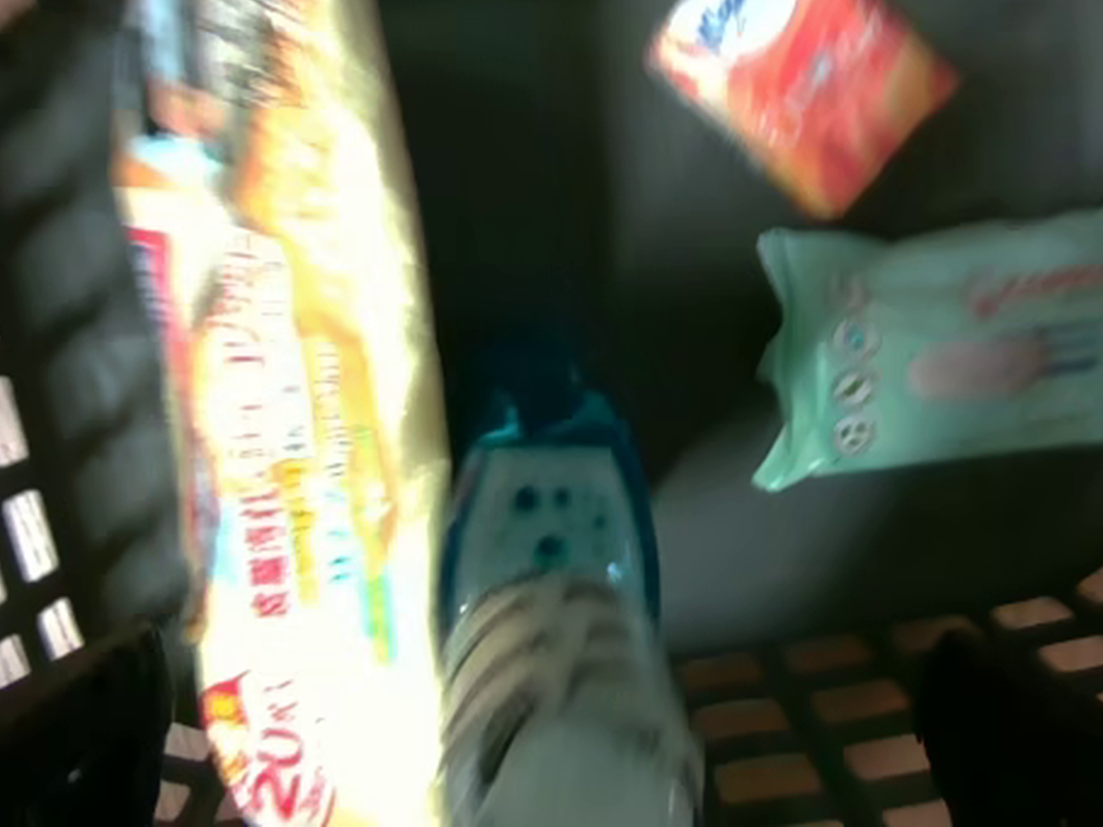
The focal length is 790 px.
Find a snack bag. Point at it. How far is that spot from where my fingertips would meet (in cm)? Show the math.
Where the fingertips would meet: at (532, 671), depth ≈ 9.5 cm
Snack bag: at (956, 352), depth ≈ 23.8 cm
Ahead = object depth − fingertip depth = 23.8 − 9.5 = 14.3 cm
Right of the fingertips ≈ 12.8 cm
Down from the fingertips ≈ -4.6 cm
Distance = √(ahead² + right² + down²) = √(14.3² + 12.8² + (-4.6)²) = 19.7 cm
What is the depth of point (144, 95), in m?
0.143
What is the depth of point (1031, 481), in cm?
25.8
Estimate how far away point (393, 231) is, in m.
0.143
